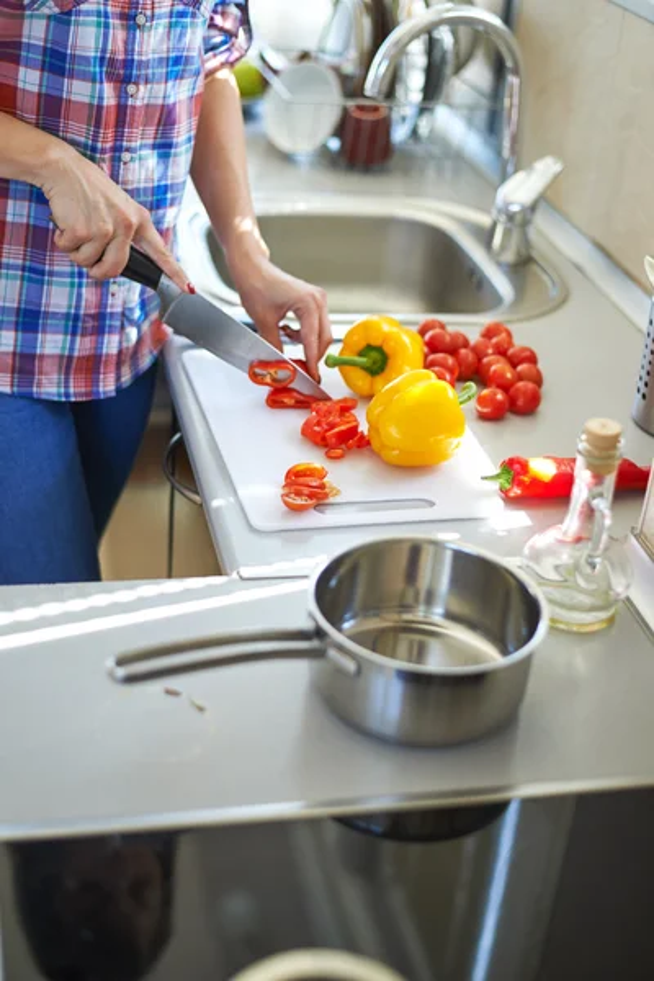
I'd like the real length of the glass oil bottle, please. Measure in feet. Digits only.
0.6
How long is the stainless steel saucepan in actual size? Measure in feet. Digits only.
1.1
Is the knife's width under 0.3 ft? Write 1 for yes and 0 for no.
1
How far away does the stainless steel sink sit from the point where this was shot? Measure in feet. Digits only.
8.2
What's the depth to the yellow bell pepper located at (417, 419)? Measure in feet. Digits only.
5.8
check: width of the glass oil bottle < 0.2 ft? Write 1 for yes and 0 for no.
0
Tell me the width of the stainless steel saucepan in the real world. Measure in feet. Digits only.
0.5
